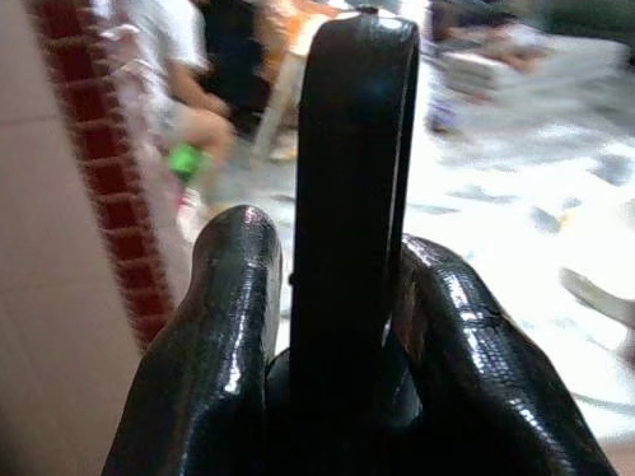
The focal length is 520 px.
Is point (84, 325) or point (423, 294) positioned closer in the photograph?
point (423, 294)

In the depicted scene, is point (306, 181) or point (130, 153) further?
point (130, 153)

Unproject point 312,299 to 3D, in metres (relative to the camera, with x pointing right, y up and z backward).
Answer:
(-0.001, -0.008, -0.071)

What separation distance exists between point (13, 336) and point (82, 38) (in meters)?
0.486

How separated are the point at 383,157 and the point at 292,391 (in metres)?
0.036

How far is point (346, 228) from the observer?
0.219 feet

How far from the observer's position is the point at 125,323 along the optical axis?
0.790 m

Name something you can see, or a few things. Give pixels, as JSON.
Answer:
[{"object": "person", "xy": [182, 40]}]

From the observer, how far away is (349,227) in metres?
0.067

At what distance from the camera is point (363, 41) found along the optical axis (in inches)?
2.59

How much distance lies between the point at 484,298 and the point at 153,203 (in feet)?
2.333

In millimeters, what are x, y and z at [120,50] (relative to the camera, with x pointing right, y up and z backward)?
(-265, 252, -672)

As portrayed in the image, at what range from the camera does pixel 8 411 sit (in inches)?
33.92

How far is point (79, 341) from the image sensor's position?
0.804m

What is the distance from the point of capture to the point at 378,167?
0.213 ft

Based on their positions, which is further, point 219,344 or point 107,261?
point 107,261

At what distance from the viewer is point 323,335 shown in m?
0.072
